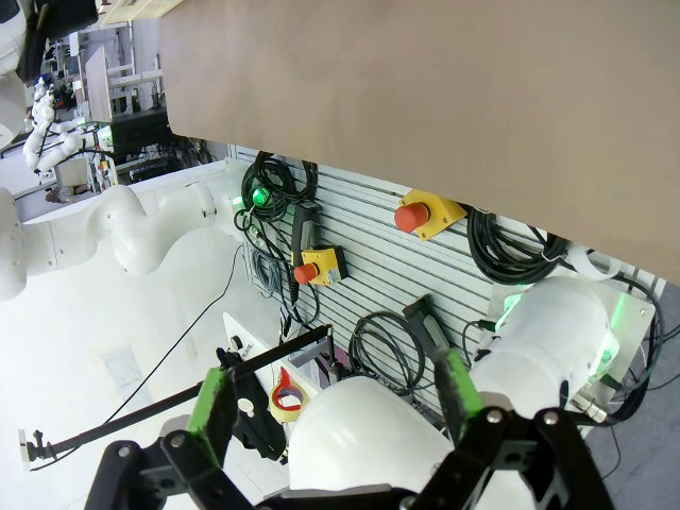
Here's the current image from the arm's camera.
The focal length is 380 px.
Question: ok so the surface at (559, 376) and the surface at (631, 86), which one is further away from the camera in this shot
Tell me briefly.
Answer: I'd go with the surface at (559, 376).

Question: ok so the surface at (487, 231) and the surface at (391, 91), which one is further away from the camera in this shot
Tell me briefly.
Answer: I'd go with the surface at (487, 231).

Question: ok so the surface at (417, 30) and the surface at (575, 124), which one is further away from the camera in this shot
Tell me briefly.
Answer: I'd go with the surface at (417, 30).

